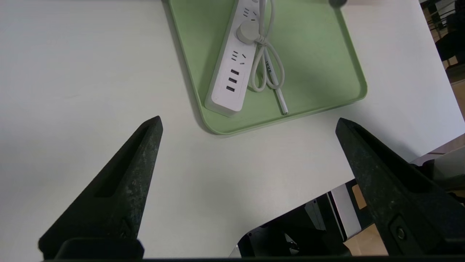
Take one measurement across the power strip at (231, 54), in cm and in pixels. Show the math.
True span ≈ 5.2 cm
Opposite edges: (220, 51), (252, 61)
Span in the image = √((252 - 220)² + (61 - 51)²) = 34 px
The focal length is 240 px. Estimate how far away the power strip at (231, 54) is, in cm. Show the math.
Distance from the camera = focal length × true span / span in the image = 240 × 5.2 / 34 = 36.7 cm
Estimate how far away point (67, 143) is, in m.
0.268
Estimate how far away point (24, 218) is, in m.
0.240
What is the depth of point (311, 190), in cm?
39.5
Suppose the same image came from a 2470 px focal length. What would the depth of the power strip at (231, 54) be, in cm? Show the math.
Distance from the camera = focal length × true span / span in the image = 2470 × 5.2 / 34 = 377.8 cm
